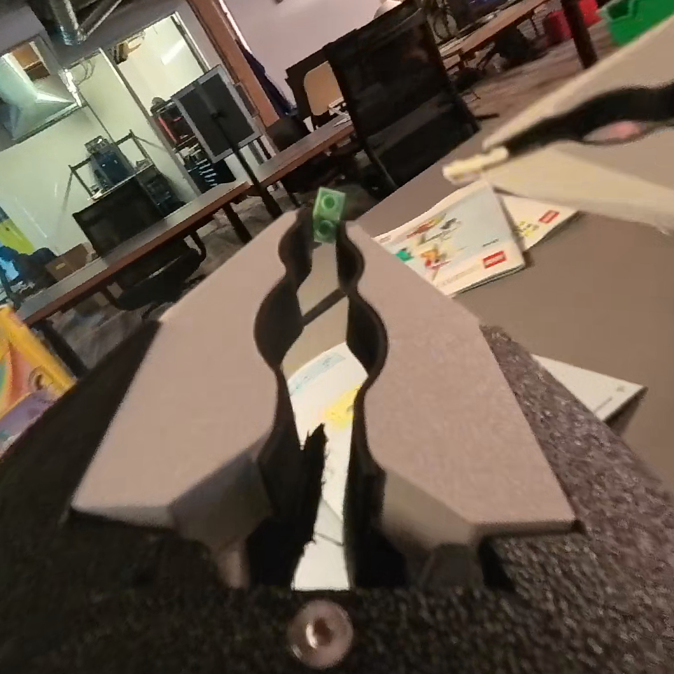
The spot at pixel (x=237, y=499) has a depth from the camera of 71 mm.
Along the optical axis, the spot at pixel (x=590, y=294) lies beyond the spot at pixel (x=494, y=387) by 191 mm.
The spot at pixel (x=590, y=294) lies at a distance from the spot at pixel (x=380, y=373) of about 231 mm.
